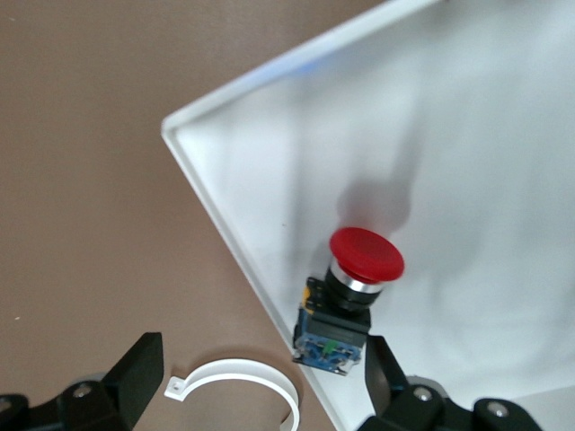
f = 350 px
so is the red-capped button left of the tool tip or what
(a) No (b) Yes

a

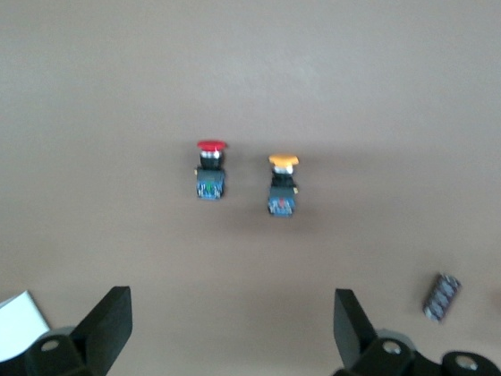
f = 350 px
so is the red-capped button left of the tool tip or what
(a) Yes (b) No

a

